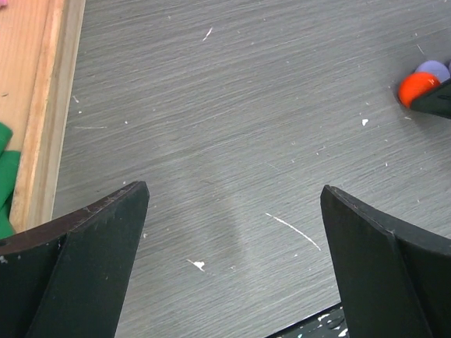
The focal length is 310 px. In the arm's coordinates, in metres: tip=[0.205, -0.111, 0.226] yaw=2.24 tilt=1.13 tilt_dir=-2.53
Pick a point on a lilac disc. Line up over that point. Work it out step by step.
Lilac disc: pixel (432, 67)
Going straight down, the gripper lands at: (212, 214)
Offset right in the picture ≈ 0.295 m
Offset up in the picture ≈ 0.202 m
Picture right, in the arm's axes = (cos(yaw), sin(yaw)) = (cos(2.24), sin(2.24)) = (-0.620, 0.784)
Picture up, in the arm's axes = (-sin(yaw), cos(yaw)) = (-0.784, -0.620)
Move = offset right × picture right + offset up × picture up = 0.295 × (-0.620, 0.784) + 0.202 × (-0.784, -0.620) = (-0.341, 0.106) m
Target = tip + move = (0.205, -0.111) + (-0.341, 0.106) = (-0.136, -0.005) m
Length of the move = √((-0.341)² + 0.106²) = 0.357 m
Lined up before moving (within 0.02 m)? 0.357 ≥ 0.02, so no
